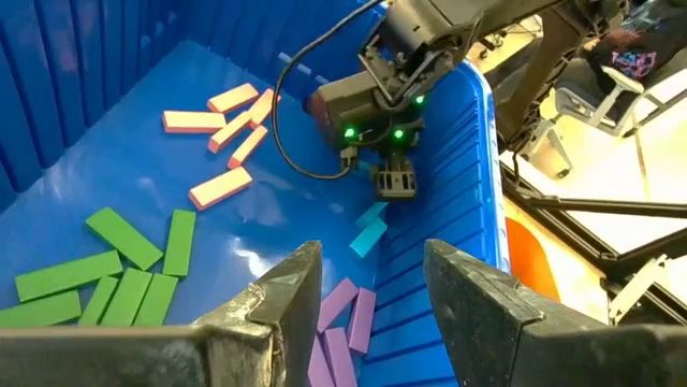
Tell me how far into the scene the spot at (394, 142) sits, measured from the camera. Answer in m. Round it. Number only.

0.40

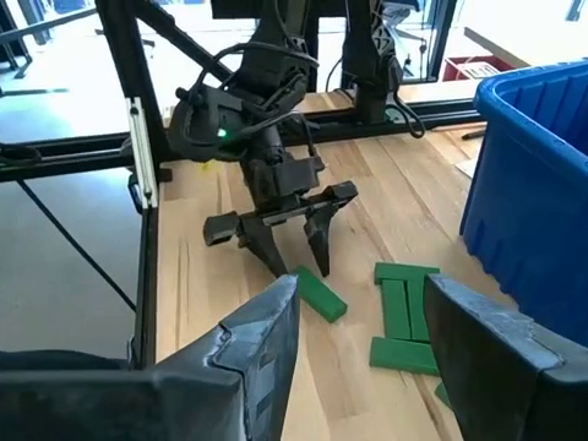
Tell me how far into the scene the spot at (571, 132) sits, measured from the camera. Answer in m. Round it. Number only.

0.44

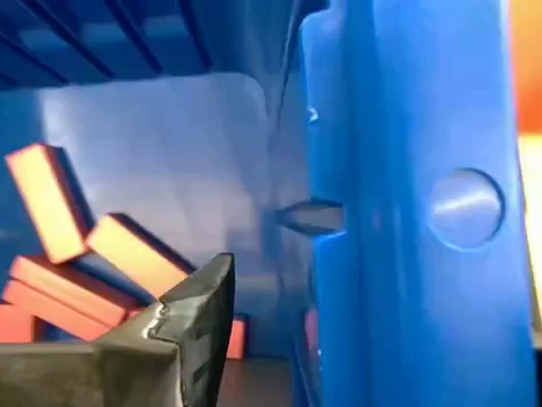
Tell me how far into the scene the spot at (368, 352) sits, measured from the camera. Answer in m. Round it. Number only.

0.06

